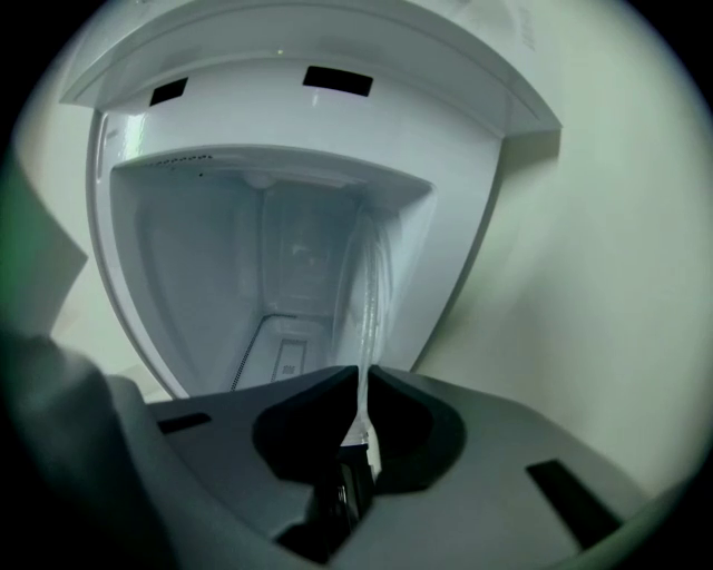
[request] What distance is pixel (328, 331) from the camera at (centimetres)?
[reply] 37.5
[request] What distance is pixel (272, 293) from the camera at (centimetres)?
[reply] 35.6
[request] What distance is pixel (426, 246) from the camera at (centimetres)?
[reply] 7.4
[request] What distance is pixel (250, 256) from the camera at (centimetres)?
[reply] 27.4
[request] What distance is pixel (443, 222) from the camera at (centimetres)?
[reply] 6.9
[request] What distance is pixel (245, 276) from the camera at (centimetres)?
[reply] 27.2
